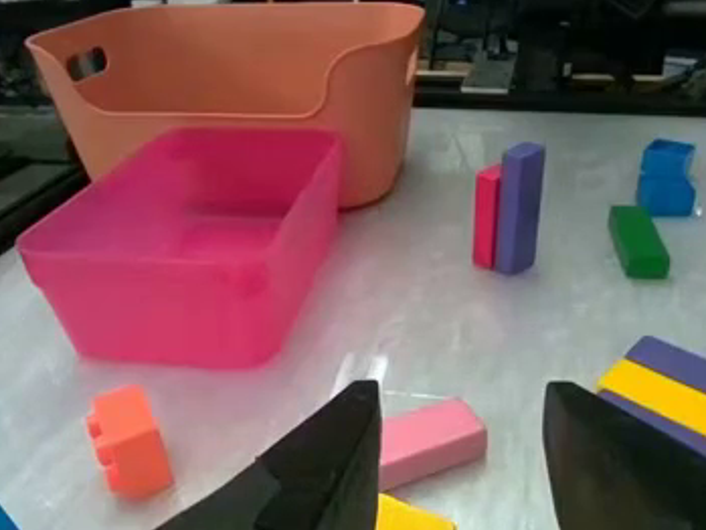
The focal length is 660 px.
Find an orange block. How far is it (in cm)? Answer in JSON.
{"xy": [120, 423], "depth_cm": 25.4}
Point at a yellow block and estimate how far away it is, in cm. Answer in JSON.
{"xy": [690, 407], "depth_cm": 27.8}
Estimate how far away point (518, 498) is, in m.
0.258
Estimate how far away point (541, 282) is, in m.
0.393
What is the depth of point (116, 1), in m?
1.708
